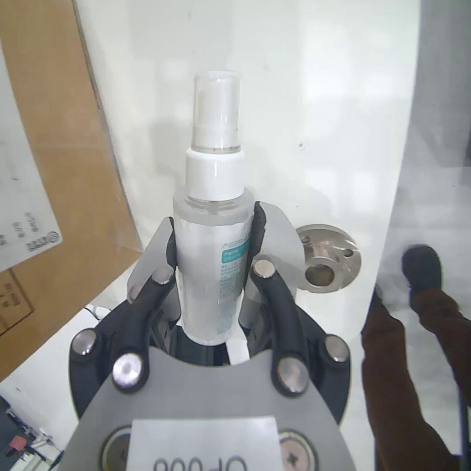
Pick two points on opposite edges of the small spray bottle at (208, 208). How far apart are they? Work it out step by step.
Physical size ≈ 3.5 cm
Edge pixels: (173, 208), (253, 208)
Size in pixels = 253 − 173 = 80 px
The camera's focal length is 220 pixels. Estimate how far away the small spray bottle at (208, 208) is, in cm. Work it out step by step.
Distance from the camera = focal length × physical size / size in pixels = 220 × 3.5 / 80 = 9.6 cm
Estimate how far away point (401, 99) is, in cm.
11.0
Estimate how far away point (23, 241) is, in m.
0.122
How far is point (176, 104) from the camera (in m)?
0.152
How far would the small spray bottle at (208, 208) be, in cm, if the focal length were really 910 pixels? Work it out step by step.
Distance from the camera = focal length × physical size / size in pixels = 910 × 3.5 / 80 = 39.8 cm
